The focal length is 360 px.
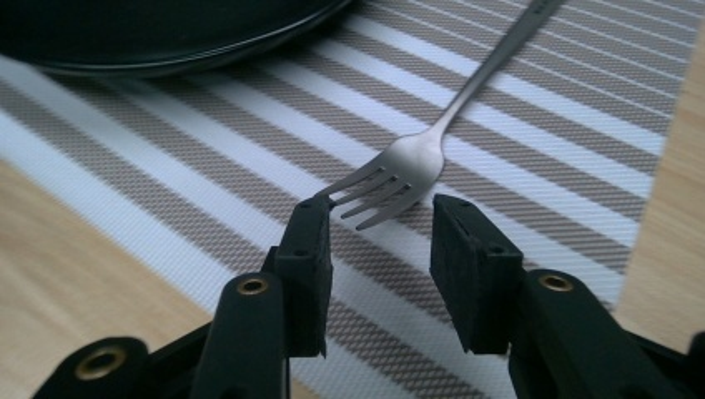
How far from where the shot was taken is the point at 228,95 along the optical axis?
158 millimetres

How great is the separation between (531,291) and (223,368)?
0.168 ft

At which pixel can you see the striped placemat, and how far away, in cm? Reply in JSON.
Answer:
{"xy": [532, 150], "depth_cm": 14.2}

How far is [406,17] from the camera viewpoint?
18.1cm

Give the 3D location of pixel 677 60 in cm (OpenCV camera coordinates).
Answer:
(14.9, -6.3, 16.5)

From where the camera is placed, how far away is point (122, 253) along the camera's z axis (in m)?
0.12

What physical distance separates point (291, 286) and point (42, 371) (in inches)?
3.79

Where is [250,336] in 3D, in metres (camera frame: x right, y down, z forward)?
(-0.015, 0.021, 0.054)

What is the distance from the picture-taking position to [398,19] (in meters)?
0.18

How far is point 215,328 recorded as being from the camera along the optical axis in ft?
0.18

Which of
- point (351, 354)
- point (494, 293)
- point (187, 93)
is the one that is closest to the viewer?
point (494, 293)

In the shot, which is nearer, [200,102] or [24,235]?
[24,235]

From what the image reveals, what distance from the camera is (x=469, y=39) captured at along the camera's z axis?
0.568 ft

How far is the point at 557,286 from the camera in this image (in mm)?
66

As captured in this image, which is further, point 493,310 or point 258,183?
point 258,183

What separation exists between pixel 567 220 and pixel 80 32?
21.8 centimetres

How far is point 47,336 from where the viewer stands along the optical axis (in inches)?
4.41

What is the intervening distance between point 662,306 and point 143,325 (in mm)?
164
